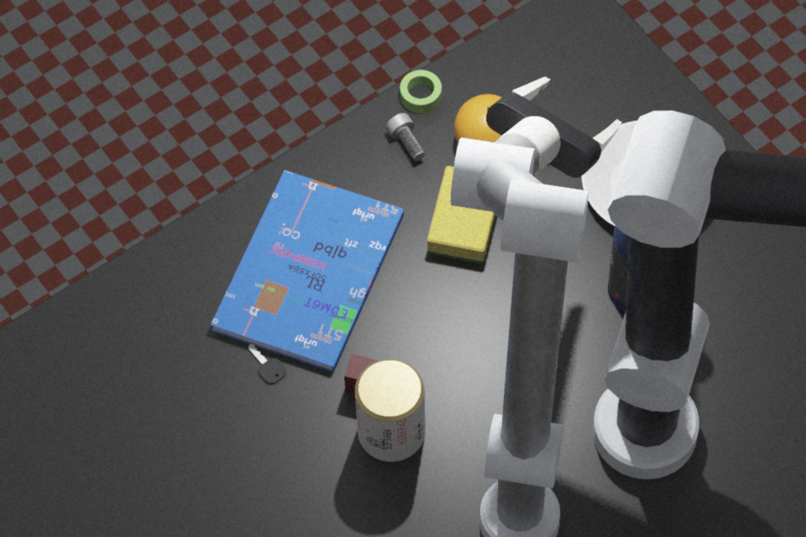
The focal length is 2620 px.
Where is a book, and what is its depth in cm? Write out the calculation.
Position in the image: (308, 270)
Edges: (249, 244), (367, 296)
Span in pixels = √((367 − 249)² + (296 − 244)²) = 129 px
Physical span ≈ 15.0 cm
Depth = focal length × physical span / span in pixels = 2620 × 15.0 / 129 = 304.7 cm
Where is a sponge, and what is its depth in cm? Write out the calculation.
Position in the image: (458, 228)
Edges: (435, 209), (493, 223)
Span in pixels = √((493 − 435)² + (223 − 209)²) = 60 px
Physical span ≈ 6.8 cm
Depth = focal length × physical span / span in pixels = 2620 × 6.8 / 60 = 296.9 cm
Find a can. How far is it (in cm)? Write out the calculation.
Position in the image: (390, 409)
Edges: (356, 411), (424, 409)
Span in pixels = √((424 − 356)² + (411 − 409)²) = 68 px
Physical span ≈ 7.2 cm
Depth = focal length × physical span / span in pixels = 2620 × 7.2 / 68 = 277.4 cm
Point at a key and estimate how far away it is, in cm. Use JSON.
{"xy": [269, 367], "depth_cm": 292.0}
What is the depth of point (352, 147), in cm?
306.2
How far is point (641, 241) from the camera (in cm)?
242.8
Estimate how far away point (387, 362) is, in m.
2.801
